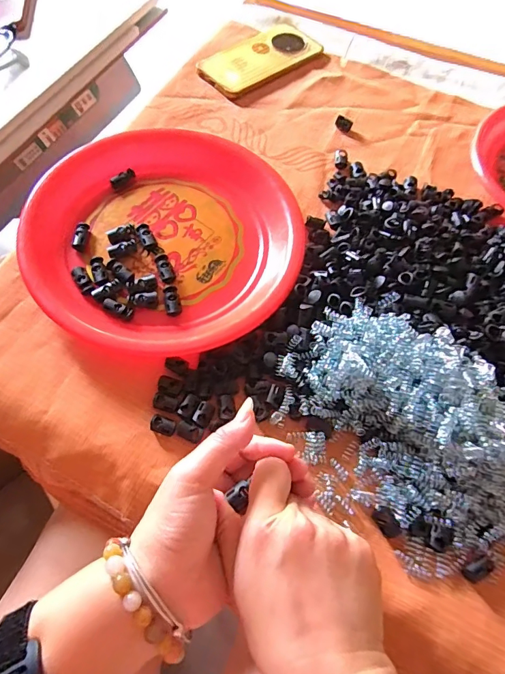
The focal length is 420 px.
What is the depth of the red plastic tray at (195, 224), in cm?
39.9
